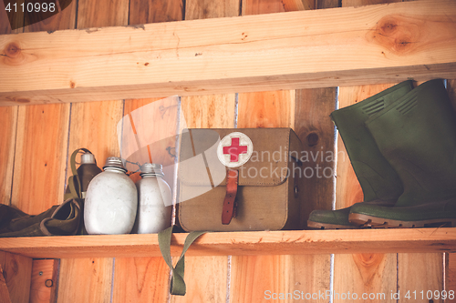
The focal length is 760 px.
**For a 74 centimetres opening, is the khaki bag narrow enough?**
yes

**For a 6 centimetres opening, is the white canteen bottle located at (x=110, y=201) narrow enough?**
no

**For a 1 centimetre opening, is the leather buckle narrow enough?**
no

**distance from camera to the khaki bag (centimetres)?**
187 centimetres

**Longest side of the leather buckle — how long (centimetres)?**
13 centimetres

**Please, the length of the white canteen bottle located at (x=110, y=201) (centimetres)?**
19 centimetres

